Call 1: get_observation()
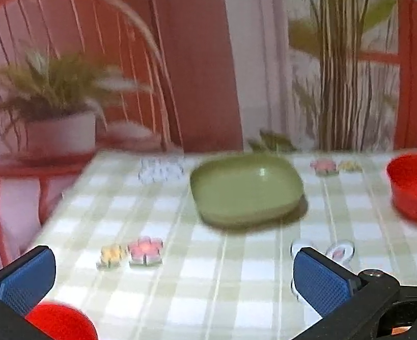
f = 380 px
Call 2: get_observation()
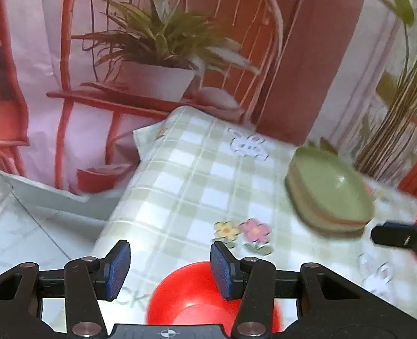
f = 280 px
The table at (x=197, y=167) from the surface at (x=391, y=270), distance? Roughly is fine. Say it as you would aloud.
Fourteen inches

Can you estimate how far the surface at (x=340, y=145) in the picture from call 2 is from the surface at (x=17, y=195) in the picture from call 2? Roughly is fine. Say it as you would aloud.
Forty-one inches

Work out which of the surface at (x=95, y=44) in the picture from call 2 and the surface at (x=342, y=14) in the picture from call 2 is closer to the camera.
The surface at (x=342, y=14) in the picture from call 2

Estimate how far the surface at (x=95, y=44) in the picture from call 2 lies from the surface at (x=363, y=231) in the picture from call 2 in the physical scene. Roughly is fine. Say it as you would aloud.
Twenty-two inches

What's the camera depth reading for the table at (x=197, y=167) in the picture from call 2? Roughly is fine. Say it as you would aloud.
Sixteen inches

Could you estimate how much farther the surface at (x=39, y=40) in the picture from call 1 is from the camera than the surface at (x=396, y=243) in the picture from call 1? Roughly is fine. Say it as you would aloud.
Six inches

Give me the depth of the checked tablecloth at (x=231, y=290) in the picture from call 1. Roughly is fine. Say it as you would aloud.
Fifteen inches

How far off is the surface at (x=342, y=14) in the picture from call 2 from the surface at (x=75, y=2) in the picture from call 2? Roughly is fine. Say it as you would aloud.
Eighteen inches

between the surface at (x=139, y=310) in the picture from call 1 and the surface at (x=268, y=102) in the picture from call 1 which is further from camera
The surface at (x=268, y=102) in the picture from call 1

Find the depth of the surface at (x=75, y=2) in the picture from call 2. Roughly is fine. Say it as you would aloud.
Fifteen inches

